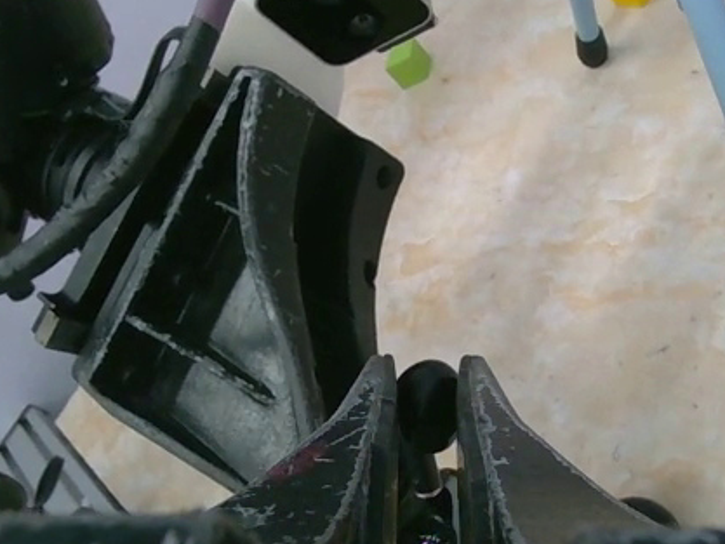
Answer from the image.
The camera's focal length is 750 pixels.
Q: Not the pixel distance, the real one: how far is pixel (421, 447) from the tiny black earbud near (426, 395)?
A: 1.0 centimeters
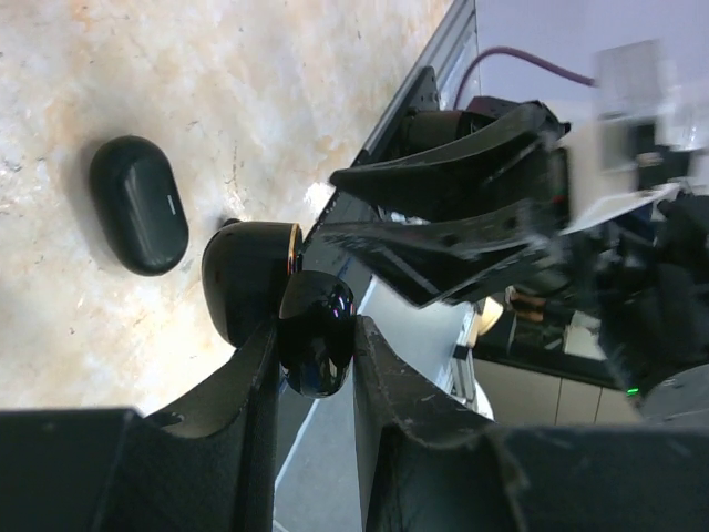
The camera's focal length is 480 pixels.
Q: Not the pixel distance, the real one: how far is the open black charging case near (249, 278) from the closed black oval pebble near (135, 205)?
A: 9.8 centimeters
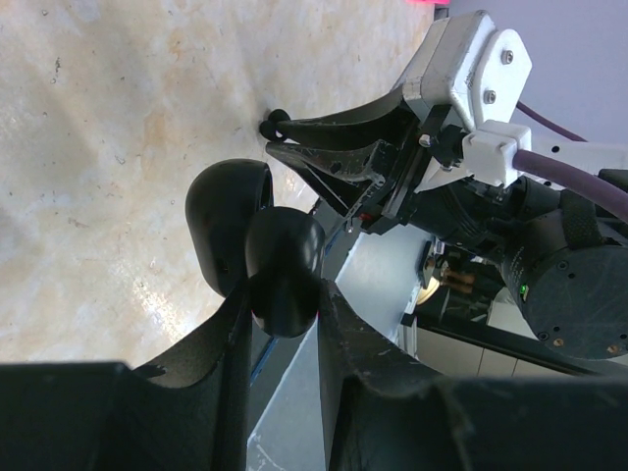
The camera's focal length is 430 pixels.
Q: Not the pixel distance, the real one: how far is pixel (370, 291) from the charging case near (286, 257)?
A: 56.1 centimeters
